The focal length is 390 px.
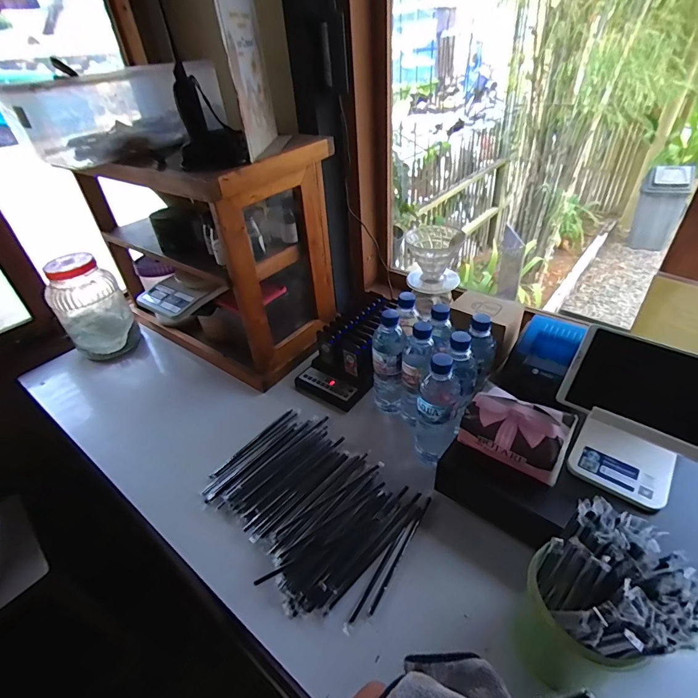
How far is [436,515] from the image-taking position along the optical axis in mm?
627

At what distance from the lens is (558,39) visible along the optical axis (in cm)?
207.7

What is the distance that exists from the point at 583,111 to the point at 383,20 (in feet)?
6.699

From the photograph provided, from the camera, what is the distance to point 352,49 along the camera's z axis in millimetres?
742

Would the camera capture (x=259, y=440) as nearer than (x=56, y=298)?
Yes

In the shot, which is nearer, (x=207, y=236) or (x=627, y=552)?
(x=627, y=552)

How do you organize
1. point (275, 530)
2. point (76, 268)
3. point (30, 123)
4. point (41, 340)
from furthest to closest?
1. point (41, 340)
2. point (76, 268)
3. point (30, 123)
4. point (275, 530)

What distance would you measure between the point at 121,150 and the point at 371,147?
50.2cm

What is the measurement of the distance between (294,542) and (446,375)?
13.24 inches

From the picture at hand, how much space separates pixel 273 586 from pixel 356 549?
0.409 ft

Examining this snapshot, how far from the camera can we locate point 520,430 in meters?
0.548

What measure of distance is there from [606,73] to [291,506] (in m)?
2.645

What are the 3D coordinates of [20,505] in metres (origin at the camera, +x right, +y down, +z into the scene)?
(-0.801, 0.381, 0.962)

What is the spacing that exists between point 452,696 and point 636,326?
1.900 ft

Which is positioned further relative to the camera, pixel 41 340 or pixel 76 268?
pixel 41 340

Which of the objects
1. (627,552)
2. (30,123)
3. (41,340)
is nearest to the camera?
(627,552)

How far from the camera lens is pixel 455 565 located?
0.573 m

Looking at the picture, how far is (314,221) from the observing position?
0.841m

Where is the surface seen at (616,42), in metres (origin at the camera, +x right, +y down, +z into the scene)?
(1.346, -1.538, 1.984)

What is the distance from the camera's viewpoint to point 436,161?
2.295 m

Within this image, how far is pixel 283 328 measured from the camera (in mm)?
925

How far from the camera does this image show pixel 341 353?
85.1 centimetres

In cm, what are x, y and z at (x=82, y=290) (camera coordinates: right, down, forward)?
(-60.2, -13.3, 89.2)
